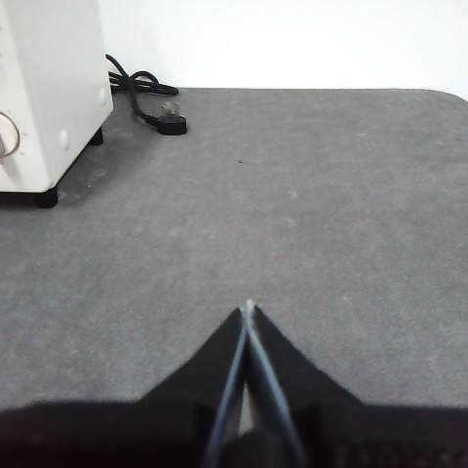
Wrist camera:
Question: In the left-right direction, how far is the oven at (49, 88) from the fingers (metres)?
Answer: About 0.162 metres to the left.

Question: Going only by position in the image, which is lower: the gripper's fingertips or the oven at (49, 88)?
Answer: In the image, the gripper's fingertips appear lower than the oven at (49, 88).

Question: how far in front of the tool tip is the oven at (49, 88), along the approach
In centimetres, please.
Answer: Roughly 26.1 centimetres ahead of the tips.

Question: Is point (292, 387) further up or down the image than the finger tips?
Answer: In the image, point (292, 387) appears further down.

